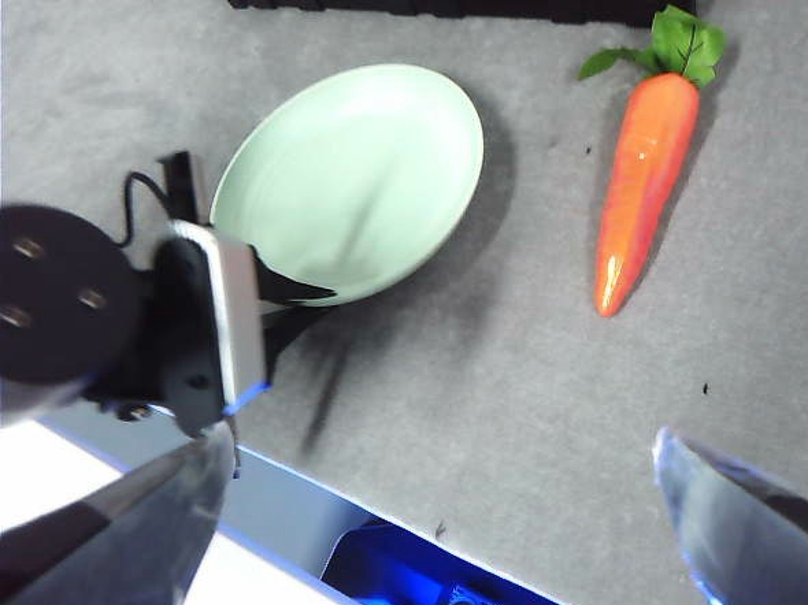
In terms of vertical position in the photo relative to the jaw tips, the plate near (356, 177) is further up.
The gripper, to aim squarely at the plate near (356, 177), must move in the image up.
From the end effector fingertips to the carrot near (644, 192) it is 25.3 centimeters.
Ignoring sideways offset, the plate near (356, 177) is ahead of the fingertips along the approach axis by 33.7 centimeters.
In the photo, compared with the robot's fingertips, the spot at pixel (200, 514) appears lower.
